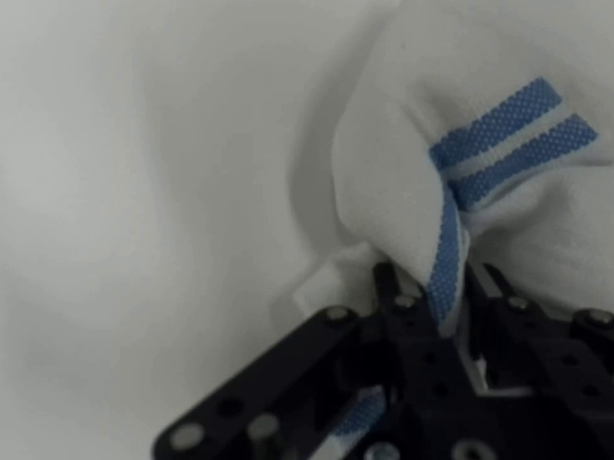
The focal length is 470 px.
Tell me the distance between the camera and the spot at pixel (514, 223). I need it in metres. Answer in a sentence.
The distance between the lens and the spot at pixel (514, 223) is 0.162 m.

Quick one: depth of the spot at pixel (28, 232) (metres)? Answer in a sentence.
In this image, the depth of the spot at pixel (28, 232) is roughly 0.190 m.

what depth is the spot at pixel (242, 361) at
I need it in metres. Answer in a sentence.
The spot at pixel (242, 361) sits 0.189 m from the camera.

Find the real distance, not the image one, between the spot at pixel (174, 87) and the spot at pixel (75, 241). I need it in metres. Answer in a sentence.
The estimated distance from the spot at pixel (75, 241) to the spot at pixel (174, 87) is 0.071 m.

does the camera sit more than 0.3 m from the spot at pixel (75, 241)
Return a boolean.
False

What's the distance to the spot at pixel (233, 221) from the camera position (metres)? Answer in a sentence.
Looking through the camera, the spot at pixel (233, 221) is about 0.181 m away.

